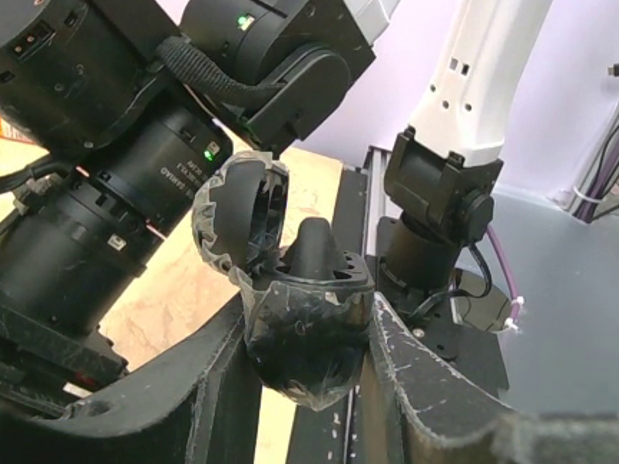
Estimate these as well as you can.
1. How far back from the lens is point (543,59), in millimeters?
667 mm
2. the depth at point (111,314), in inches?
16.3 in
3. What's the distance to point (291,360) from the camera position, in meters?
0.100 m
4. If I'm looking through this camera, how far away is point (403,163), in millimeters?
448 mm
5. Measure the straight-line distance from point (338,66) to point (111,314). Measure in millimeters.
266 mm
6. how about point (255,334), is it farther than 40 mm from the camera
yes
